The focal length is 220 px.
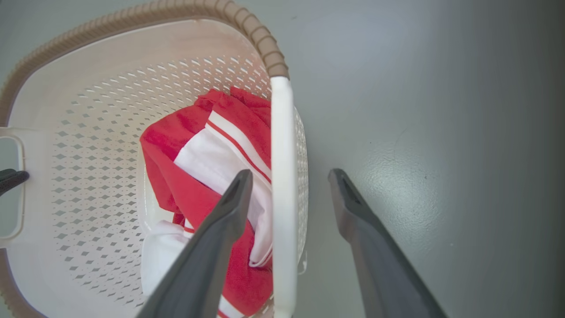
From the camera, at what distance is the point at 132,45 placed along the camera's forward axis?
16.5 centimetres

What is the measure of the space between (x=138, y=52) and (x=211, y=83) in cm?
6.3

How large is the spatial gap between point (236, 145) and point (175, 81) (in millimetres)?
92

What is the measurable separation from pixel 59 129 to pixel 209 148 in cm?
16.6

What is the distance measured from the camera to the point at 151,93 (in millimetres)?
225

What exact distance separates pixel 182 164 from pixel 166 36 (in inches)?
4.07

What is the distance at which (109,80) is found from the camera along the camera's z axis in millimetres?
198

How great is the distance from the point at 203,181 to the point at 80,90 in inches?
5.86

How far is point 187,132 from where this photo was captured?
0.215m

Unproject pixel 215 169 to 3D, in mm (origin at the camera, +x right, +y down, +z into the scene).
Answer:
(-61, 11, 194)

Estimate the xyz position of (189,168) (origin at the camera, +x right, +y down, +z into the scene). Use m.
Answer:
(-0.084, 0.010, 0.194)

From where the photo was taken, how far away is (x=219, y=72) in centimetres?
19.2

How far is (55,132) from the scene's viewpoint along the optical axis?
21.2 cm

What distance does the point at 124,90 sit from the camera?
215mm

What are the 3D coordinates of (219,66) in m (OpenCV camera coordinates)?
(-0.054, -0.078, 0.184)

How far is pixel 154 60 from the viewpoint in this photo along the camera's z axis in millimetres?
183

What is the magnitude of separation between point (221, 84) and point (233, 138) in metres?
0.057

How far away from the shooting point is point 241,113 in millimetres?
204
